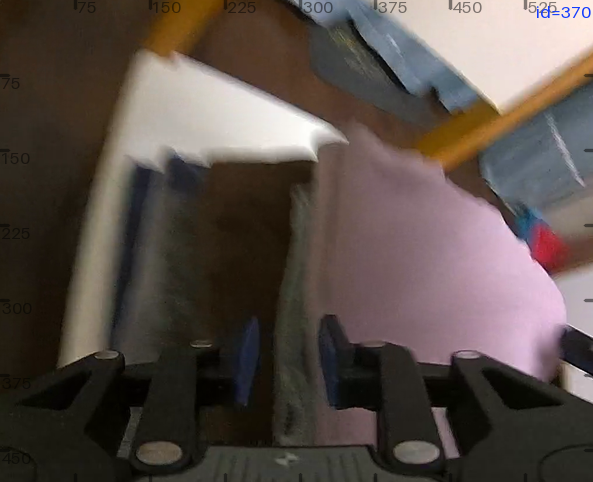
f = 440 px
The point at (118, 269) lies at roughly 281 mm from the camera.
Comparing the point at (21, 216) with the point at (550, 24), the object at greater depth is the point at (21, 216).
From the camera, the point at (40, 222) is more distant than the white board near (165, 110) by 281 mm.
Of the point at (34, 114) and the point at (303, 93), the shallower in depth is the point at (34, 114).
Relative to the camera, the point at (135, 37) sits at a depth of 825 mm.
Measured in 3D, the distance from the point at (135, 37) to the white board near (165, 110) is 626 mm.
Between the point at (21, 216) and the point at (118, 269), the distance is 459 mm.
